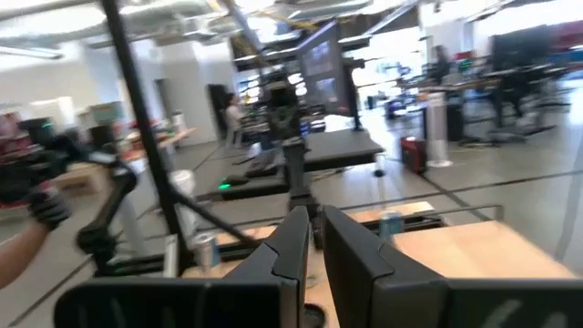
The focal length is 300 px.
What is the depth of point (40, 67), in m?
4.11
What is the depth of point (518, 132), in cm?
407.4
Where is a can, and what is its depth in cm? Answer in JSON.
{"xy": [392, 223], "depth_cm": 64.0}
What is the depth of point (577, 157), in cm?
315.2
